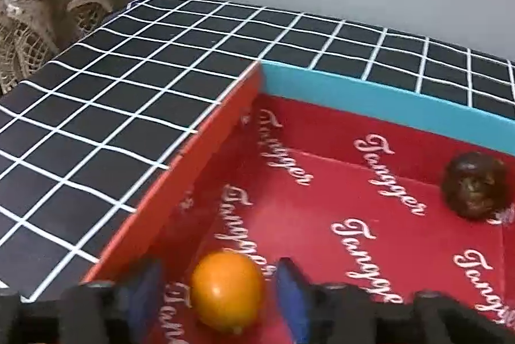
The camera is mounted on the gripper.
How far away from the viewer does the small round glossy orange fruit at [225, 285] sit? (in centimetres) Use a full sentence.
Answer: The small round glossy orange fruit at [225, 285] lies at roughly 16.2 centimetres from the camera.
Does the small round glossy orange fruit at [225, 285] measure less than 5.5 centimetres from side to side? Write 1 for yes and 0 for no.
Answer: 1
